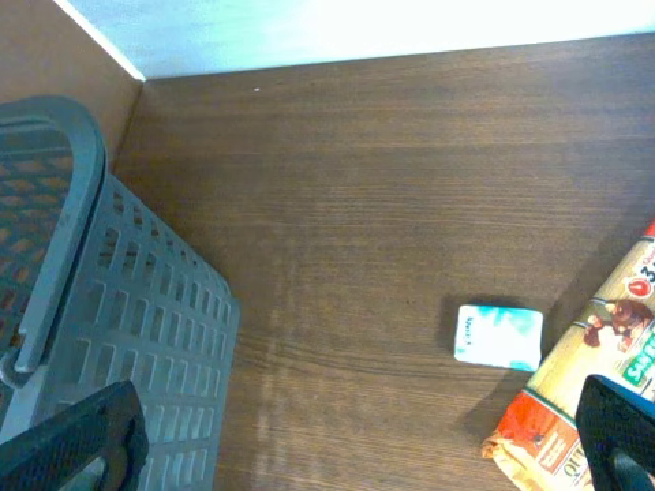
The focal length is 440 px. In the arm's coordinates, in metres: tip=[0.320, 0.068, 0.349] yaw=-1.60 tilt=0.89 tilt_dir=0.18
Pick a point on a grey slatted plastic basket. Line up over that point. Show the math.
Grey slatted plastic basket: at (62, 273)
Where the gripper would land: (452, 431)
Error right in the image ≈ -0.182 m
Error up in the image ≈ 0.070 m
Image right, in the arm's axes = (cos(yaw), sin(yaw)) = (cos(-1.60), sin(-1.60)) = (-0.029, -1.000)
Image up, in the arm's axes = (-sin(yaw), cos(yaw)) = (1.000, -0.029)
Move = error right * image right + error up * image up = -0.182 * (-0.029, -1.000) + 0.070 * (1.000, -0.029) = (0.075, 0.180) m
Goal = tip + move = (0.320, 0.068) + (0.075, 0.180) = (0.395, 0.248) m
Distance to move = sqrt(0.075^2 + 0.180^2) = 0.195 m
Lined up already (within 0.02 m)? 0.195 >= 0.02, so no
